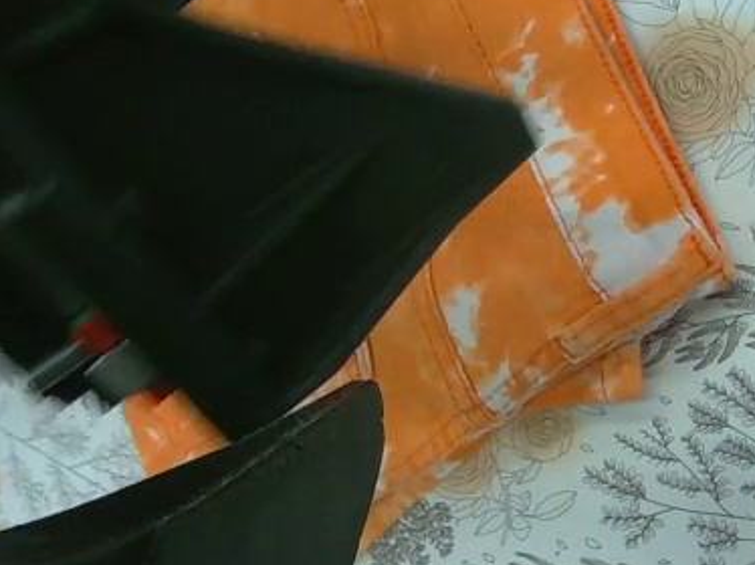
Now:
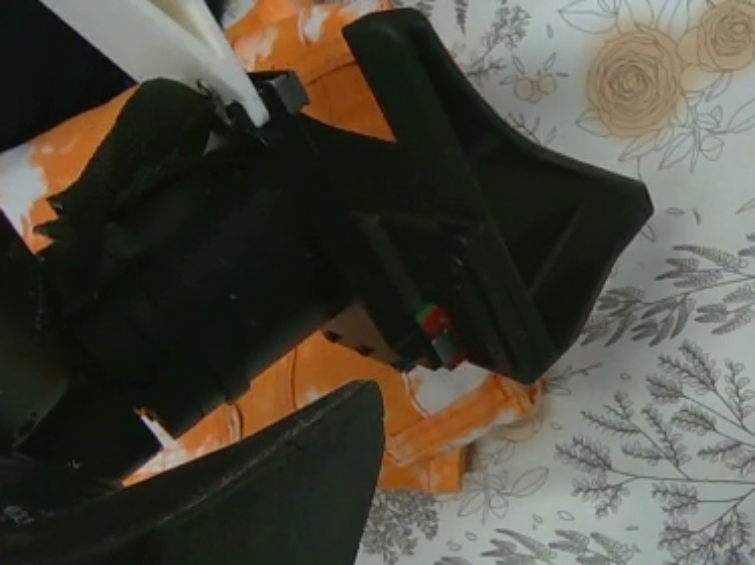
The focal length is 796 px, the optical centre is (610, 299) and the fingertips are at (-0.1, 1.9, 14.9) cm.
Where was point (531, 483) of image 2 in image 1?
[557, 506]
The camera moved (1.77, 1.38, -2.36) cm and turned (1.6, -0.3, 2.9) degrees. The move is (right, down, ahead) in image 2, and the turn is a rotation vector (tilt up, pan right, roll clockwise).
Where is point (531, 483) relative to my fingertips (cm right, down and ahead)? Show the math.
In image 1: (557, 506)
Lens distortion: small
With the camera's turn undone = (557, 506) rotated by (-1.6, 0.3, -2.9) degrees = (572, 532)
Parallax in y = 532 - 483 = 49 px
Pixels from centre = 532 - 299 = 233 px
Depth = (focal length * move down - pixels from centre * move ahead) / parallax = (796 * 1.38 - 233 * (-2.36)) / 49 = (1098.48 - (-549.88)) / 49 = 1648.36 / 49 = 33.6 cm
Right of the camera = (x - centre x) * depth / focal length = (531 - 610) * 33.6 / 796 = -3.3 cm
Down from the camera = (y - centre y) * depth / focal length = (483 - 299) * 33.6 / 796 = 7.8 cm
Offset = (right, down, depth) - fingertips = (-3.3, 7.8, 33.6) - (-0.1, 1.9, 14.9) = (-3.2, 5.9, 18.7) cm
If I closed now, would that point be between the fingertips? no
